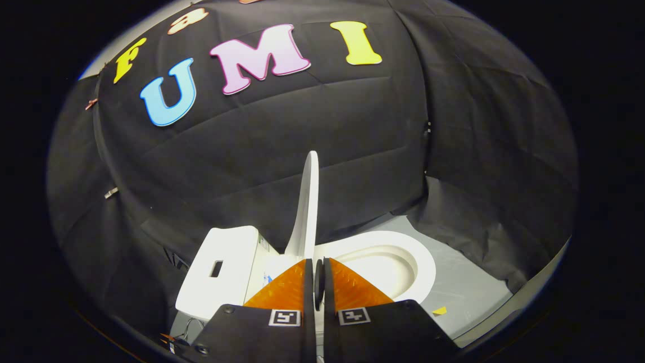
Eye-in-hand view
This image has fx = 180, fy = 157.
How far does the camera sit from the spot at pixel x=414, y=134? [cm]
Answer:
78.6 centimeters.
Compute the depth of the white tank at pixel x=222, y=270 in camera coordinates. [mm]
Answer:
357 millimeters.
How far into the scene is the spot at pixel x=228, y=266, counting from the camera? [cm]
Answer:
37.1 centimeters.
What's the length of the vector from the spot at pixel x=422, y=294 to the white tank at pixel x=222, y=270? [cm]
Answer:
51.2 centimeters.
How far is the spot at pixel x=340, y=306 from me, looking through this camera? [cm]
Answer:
7.2 centimeters.
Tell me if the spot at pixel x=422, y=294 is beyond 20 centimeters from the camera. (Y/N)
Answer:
Y.
